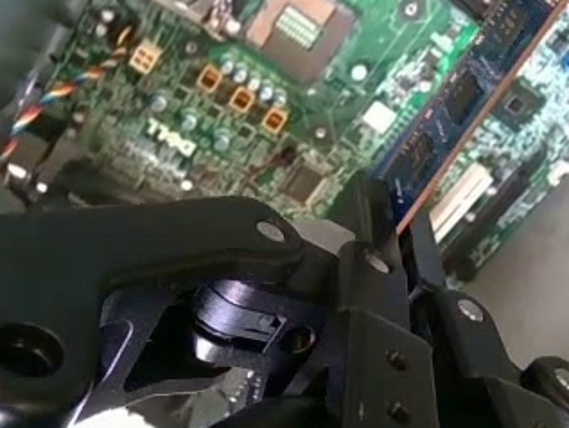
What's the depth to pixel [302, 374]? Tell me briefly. Somewhere near 10.6 centimeters.
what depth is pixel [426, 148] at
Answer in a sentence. I'd estimate 14.6 centimeters.
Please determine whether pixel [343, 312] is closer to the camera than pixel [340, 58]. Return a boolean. true
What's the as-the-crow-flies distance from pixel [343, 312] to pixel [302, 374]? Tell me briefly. Estimated: 1.2 centimeters.
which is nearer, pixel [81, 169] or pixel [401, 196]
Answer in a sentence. It's pixel [401, 196].
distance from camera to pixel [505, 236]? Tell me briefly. Somewhere near 38.6 centimeters.
